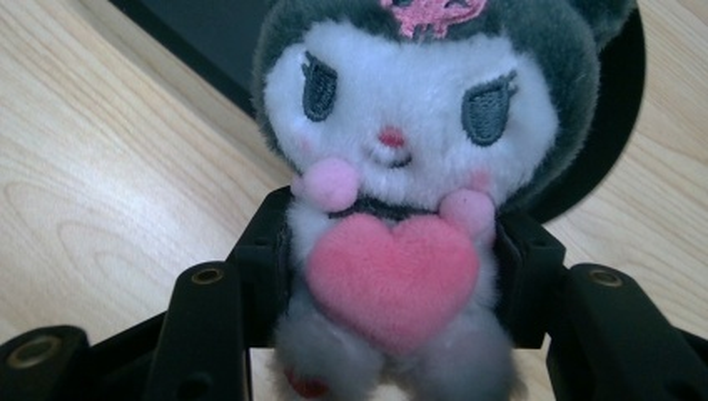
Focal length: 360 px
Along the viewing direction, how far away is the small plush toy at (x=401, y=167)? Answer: 70 millimetres
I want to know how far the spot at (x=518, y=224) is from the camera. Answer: 84 millimetres
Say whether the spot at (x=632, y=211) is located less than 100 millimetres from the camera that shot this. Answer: no
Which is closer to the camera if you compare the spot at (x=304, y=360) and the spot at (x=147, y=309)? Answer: the spot at (x=304, y=360)
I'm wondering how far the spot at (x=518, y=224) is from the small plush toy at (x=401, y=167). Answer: 34 millimetres
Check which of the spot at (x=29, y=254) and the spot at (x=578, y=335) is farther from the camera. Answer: the spot at (x=29, y=254)
